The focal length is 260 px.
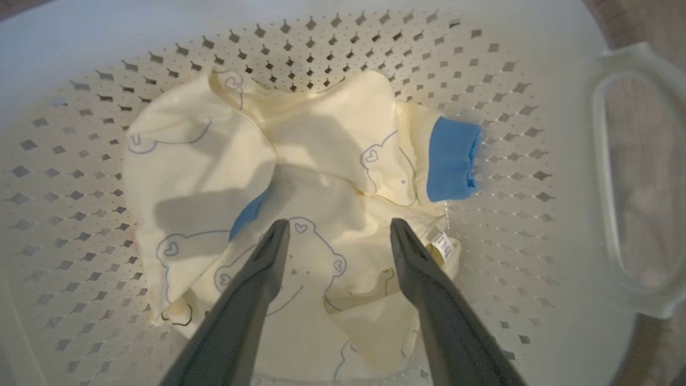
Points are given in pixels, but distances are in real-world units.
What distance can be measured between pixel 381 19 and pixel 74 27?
0.139 meters

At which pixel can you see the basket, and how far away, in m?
(536, 225), 0.133 m

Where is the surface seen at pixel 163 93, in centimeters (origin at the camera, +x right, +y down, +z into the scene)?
(-10.9, -5.6, 15.6)

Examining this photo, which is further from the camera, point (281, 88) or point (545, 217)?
point (281, 88)

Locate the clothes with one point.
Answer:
[322, 150]

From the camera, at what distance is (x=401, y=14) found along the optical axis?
0.132 meters

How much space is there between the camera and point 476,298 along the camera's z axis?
0.558 ft

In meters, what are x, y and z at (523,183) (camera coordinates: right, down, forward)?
(0.095, -0.002, 0.137)

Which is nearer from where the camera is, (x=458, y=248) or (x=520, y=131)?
(x=520, y=131)

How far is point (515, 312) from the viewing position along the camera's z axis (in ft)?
0.469

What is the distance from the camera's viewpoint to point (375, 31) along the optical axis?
0.147m

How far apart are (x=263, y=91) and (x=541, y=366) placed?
0.738 ft

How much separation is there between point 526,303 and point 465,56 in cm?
13.6

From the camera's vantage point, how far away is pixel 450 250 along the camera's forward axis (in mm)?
185

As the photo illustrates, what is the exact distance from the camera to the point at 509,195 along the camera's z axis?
0.146 meters

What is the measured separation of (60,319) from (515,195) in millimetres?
278

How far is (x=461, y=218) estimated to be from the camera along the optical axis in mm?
183

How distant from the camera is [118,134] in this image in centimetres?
15.5
